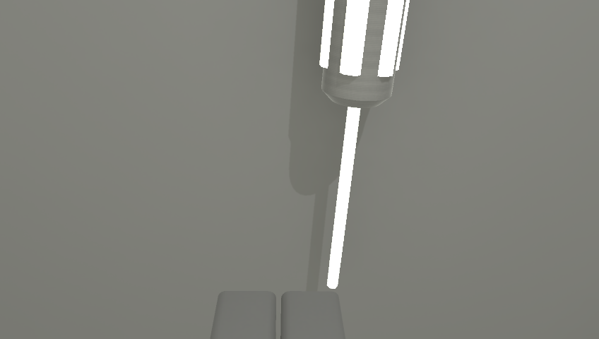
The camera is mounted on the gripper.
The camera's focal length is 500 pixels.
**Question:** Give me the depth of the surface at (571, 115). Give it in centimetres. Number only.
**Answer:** 16.4

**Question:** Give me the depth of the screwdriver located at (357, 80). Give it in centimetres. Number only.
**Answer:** 13.5

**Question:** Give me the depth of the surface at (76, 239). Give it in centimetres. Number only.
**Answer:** 17.9

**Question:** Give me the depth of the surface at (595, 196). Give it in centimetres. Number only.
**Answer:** 17.7

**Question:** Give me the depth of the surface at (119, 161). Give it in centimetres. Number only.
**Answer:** 16.7

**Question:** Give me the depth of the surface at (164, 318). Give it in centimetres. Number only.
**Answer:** 19.5

